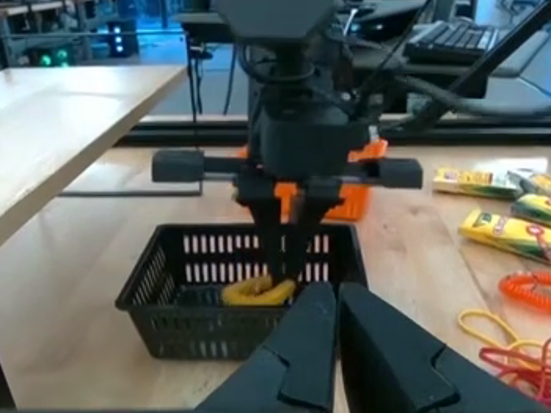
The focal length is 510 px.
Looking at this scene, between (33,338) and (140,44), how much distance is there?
3.911 metres

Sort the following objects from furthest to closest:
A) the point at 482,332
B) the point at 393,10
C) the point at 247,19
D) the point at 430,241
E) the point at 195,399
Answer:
the point at 393,10 → the point at 430,241 → the point at 482,332 → the point at 195,399 → the point at 247,19

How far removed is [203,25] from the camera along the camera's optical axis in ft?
3.832

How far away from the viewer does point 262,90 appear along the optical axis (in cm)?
31.8

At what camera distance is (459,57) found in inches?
36.78

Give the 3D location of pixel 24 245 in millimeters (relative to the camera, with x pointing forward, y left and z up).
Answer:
(504, 248, -39)

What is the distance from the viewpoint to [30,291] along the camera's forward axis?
43.1 centimetres

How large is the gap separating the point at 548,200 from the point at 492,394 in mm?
525

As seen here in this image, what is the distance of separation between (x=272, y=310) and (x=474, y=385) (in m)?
0.254

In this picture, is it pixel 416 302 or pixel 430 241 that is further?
pixel 430 241

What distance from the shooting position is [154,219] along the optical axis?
55.2 cm

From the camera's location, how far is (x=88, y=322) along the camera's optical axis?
0.389 m

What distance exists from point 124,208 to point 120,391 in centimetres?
29.1

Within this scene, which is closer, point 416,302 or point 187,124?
point 416,302

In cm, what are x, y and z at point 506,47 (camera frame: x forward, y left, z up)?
(72.0, -33.0, 22.7)

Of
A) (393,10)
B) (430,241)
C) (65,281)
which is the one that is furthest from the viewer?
(393,10)

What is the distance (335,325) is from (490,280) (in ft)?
1.246

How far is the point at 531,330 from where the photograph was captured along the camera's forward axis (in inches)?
14.30

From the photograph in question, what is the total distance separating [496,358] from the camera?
336 millimetres

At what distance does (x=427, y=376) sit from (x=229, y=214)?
49.9cm

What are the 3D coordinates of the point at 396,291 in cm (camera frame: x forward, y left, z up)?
(41.5, -9.9, -7.0)

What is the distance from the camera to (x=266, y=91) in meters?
0.315

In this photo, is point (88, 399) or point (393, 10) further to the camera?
point (393, 10)
